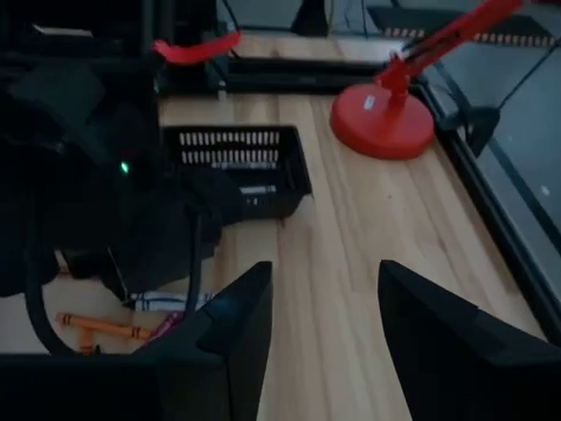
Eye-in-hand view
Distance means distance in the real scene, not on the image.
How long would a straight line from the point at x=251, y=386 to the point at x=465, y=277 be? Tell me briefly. Somewhere around 37.8 cm.
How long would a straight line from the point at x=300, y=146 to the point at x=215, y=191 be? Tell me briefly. Somewhere around 13.1 cm.
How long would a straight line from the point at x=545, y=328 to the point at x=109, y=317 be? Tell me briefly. Somewhere around 41.2 cm.
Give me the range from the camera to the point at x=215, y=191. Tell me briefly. About 31.9 cm.
